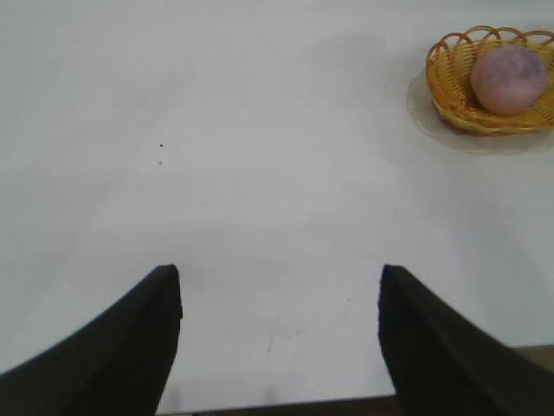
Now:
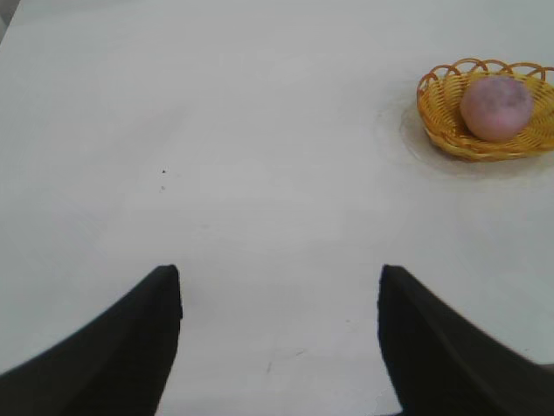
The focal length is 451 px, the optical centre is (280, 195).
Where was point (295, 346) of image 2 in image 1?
[295, 325]
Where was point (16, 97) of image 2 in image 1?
[5, 64]
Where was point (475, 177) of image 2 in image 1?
[484, 153]
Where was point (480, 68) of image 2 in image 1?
[493, 36]
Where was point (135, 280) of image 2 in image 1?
[132, 257]
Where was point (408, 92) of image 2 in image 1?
[415, 61]
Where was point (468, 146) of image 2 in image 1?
[478, 120]
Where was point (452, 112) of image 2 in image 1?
[462, 83]
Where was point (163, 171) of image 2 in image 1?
[161, 145]
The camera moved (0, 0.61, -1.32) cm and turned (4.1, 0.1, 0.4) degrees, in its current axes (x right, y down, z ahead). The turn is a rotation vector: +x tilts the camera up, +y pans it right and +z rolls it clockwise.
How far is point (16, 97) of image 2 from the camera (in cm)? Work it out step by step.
Match in image 1: (5, 64)
Lens distortion: small
With the camera's turn undone = (5, 64) rotated by (-4.1, -0.1, -0.4) degrees = (8, 100)
Disparity in x = 8 - 16 = -8 px, too small to triangulate
Estimated depth ~ 48.8 cm
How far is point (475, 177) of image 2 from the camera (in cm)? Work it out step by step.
Match in image 1: (484, 153)
Lens distortion: small
With the camera's turn undone = (484, 153) rotated by (-4.1, -0.1, -0.4) degrees = (482, 184)
Disparity in x = 482 - 475 = 7 px, too small to triangulate
Estimated depth ~ 43.2 cm
